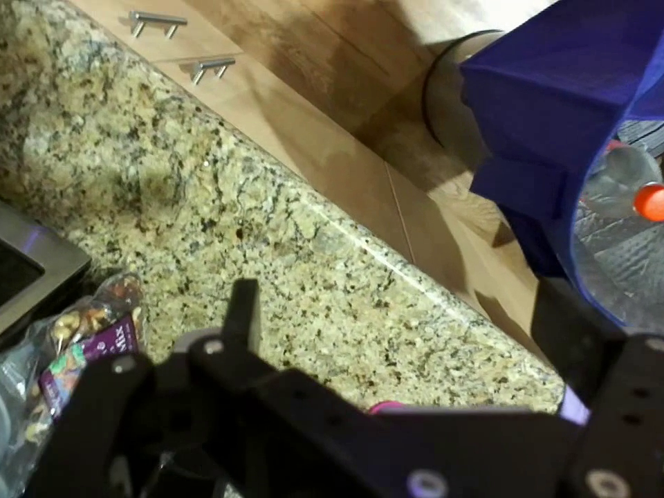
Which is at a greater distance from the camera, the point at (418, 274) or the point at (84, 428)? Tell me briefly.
Farther: the point at (418, 274)
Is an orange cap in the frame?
yep
